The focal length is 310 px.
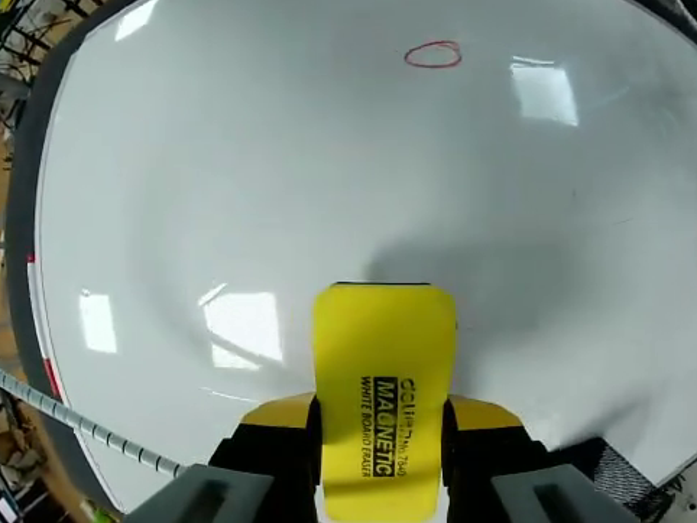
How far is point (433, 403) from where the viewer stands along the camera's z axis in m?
0.09

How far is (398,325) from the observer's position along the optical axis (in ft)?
0.31

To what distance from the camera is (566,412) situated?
0.492 feet

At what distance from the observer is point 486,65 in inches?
5.62

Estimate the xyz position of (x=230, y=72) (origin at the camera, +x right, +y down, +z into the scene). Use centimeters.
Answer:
(-7.9, -12.0, 15.8)

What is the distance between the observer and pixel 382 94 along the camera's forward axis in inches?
5.92

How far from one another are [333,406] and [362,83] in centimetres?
16.0

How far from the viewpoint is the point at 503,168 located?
14.6cm

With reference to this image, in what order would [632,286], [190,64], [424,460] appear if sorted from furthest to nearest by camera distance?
1. [190,64]
2. [632,286]
3. [424,460]

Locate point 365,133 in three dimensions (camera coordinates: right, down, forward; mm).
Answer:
(8, -68, 152)

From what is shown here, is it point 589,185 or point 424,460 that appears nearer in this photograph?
point 424,460

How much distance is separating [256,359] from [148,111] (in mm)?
187

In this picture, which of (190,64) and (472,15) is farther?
(190,64)

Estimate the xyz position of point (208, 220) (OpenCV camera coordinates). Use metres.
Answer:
(-0.081, -0.024, 0.163)

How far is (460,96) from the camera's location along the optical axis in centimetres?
14.6

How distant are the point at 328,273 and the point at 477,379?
104mm

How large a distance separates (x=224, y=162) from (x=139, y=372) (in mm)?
160

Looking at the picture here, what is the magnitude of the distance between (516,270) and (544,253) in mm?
21

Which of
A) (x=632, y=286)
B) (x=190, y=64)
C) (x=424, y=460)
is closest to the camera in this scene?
(x=424, y=460)

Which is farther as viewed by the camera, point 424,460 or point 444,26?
point 444,26

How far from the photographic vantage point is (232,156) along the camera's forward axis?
16.0cm

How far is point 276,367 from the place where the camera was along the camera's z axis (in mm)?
164
